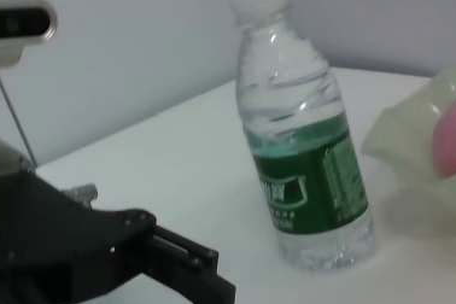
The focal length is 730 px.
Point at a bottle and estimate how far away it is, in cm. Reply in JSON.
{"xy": [299, 142], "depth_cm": 40.4}
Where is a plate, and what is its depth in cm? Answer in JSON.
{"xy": [414, 130], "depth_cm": 48.7}
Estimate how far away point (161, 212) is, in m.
0.615
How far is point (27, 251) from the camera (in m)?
0.315
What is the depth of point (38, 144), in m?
0.875
